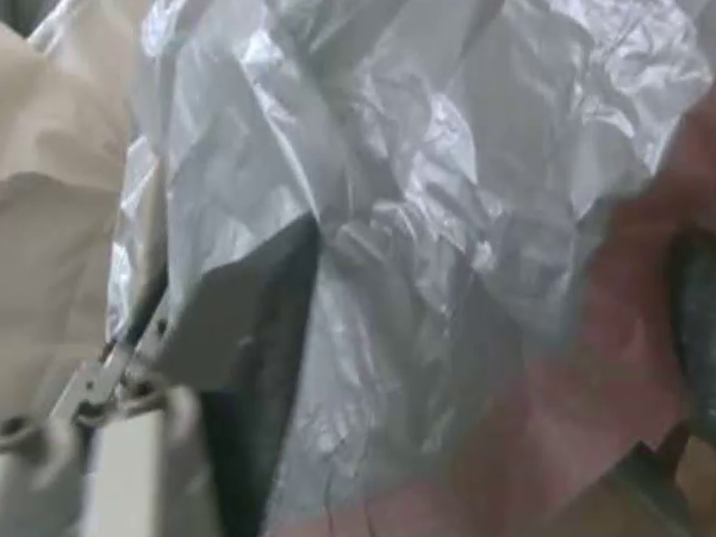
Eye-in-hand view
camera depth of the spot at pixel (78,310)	0.456 m
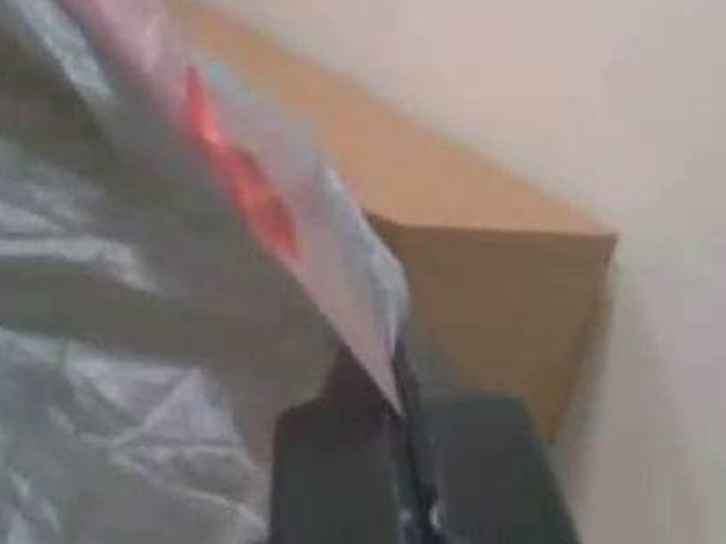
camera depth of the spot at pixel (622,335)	0.592 m
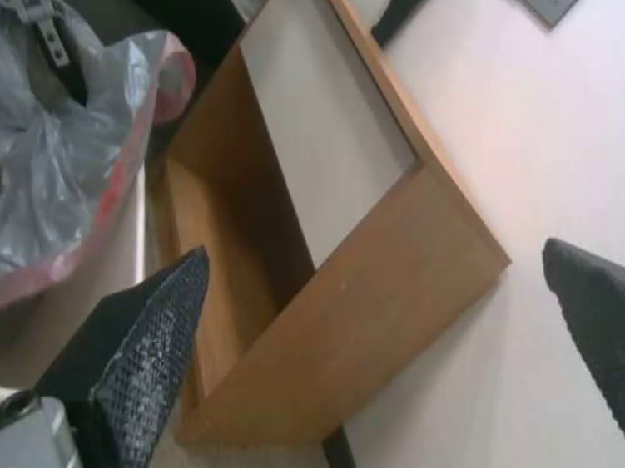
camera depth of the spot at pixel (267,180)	0.897 m
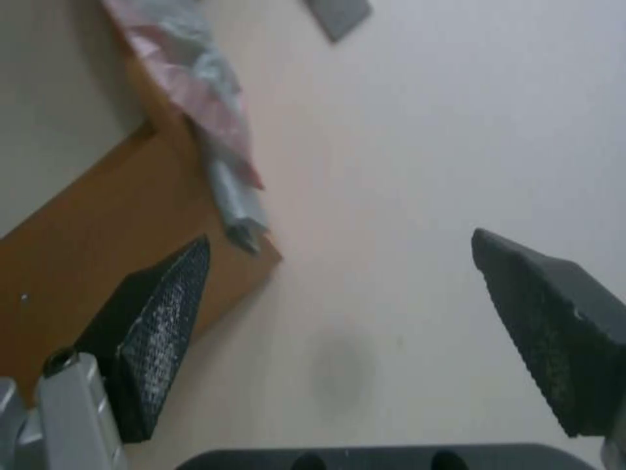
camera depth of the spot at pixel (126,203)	0.241 m
